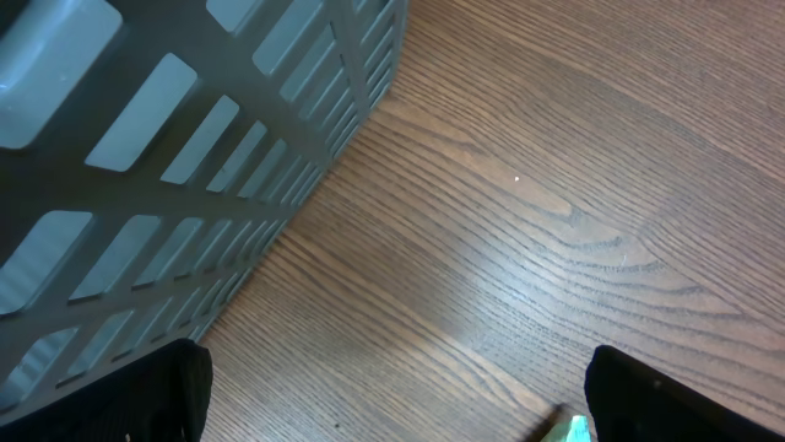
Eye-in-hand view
Which way and how far, horizontally and vertically, to line the fingers up with the grey slatted basket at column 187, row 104, in cm?
=> 5.2 cm left; 5.4 cm up.
Determine the axial distance between the fingertips and the grey slatted basket. [cm]
=> 3.4 cm.
